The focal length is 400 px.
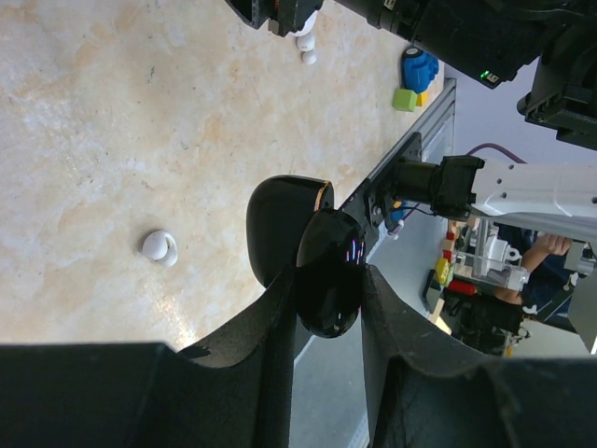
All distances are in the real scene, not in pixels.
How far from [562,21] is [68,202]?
0.848ft

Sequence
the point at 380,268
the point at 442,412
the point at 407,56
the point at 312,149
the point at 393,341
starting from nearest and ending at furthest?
the point at 442,412 → the point at 393,341 → the point at 312,149 → the point at 407,56 → the point at 380,268

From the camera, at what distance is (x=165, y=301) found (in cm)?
30.7

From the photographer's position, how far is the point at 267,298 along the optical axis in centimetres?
11.2

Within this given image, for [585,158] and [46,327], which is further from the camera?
[585,158]

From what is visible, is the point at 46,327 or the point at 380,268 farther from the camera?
the point at 380,268

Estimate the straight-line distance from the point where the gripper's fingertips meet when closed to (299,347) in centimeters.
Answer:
35.9

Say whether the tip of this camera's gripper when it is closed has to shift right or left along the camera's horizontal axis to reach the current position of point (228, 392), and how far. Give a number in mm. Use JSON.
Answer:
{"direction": "left", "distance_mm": 20}

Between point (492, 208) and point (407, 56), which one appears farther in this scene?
point (407, 56)

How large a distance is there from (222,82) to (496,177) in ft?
1.16

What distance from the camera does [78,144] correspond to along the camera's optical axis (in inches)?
9.07

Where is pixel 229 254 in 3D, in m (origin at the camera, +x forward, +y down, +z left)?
(0.354, 0.026, 0.059)

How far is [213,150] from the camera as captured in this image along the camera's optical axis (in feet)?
1.02

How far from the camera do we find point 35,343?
0.24 meters

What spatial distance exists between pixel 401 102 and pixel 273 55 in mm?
279

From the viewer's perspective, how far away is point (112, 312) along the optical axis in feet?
0.90

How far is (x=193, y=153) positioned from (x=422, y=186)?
376mm

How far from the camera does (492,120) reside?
2.591 ft

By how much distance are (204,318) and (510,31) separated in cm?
29.8

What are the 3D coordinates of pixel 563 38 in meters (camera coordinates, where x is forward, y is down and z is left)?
(0.168, -0.082, -0.117)

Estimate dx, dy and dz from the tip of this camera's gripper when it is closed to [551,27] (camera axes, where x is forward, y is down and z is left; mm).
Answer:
(11, -102, -94)

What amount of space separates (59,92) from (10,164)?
0.142 feet

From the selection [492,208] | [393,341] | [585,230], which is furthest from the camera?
[585,230]

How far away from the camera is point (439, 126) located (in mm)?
764

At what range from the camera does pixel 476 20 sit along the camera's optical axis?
166 millimetres

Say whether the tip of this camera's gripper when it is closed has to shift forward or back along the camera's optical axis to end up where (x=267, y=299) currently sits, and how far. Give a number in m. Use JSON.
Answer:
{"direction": "back", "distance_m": 0.037}

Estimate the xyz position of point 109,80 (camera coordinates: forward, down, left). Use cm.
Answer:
(23.6, -8.1, 10.7)
